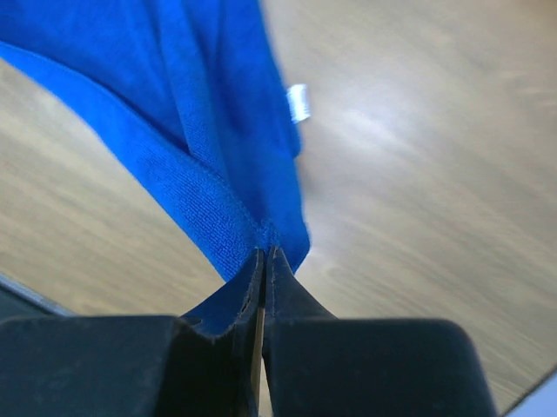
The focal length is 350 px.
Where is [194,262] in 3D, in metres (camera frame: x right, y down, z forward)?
(-0.081, 0.049, 0.327)

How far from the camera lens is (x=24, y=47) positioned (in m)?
0.271

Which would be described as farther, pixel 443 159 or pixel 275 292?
pixel 443 159

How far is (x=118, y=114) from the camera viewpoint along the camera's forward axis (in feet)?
0.878

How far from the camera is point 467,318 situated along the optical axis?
0.327 m

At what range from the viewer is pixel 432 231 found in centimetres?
30.4

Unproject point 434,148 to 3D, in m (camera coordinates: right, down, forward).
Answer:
(0.128, -0.052, 0.283)

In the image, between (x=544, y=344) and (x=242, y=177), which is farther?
(x=544, y=344)

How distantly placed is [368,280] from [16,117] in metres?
0.345

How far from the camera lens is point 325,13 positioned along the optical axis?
0.848ft

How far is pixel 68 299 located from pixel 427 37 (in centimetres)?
40.6

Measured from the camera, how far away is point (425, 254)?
12.23 inches

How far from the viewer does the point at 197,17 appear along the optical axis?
0.827ft

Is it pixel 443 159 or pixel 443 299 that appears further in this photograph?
pixel 443 299

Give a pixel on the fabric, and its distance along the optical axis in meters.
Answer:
(200, 165), 0.239 meters

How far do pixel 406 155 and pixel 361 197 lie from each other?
2.01 inches

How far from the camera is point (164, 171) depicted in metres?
0.243

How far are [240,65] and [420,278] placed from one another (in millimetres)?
243
